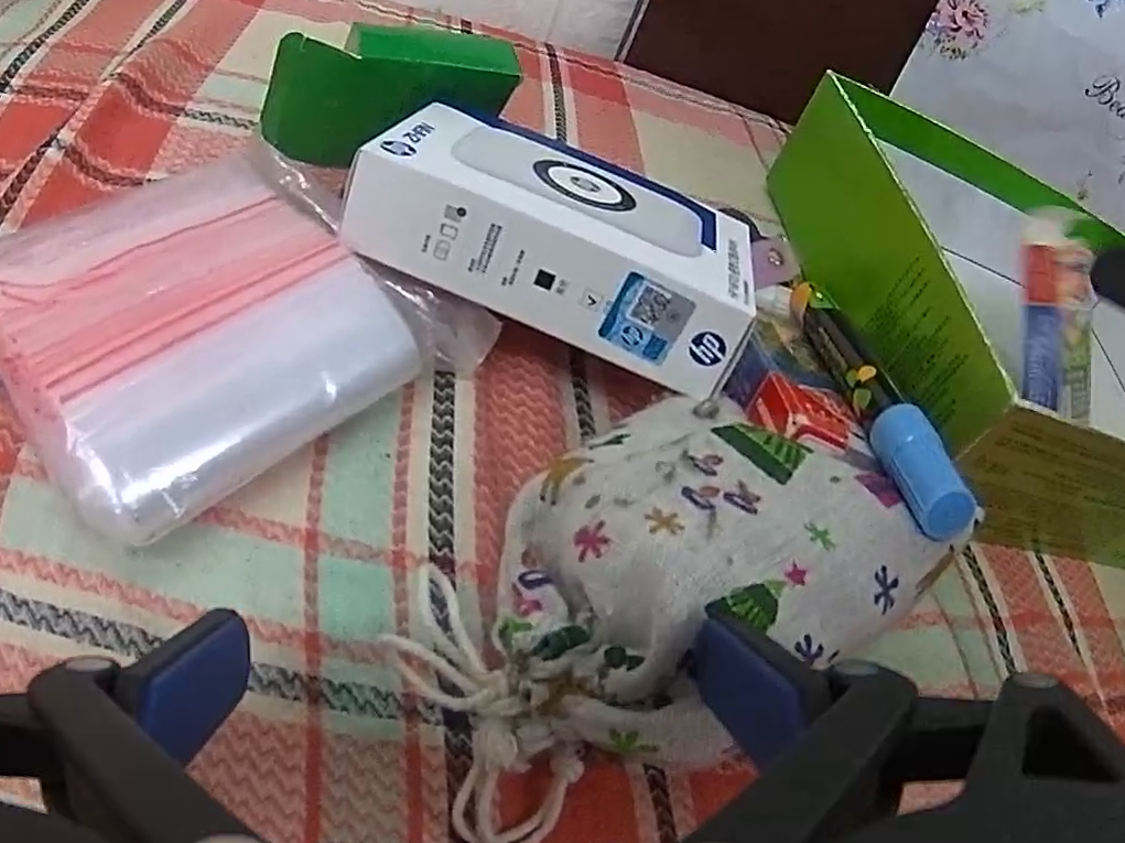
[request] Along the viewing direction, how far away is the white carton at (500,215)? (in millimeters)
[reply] roughly 213 millimeters
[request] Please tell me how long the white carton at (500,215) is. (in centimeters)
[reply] roughly 11.5 centimeters
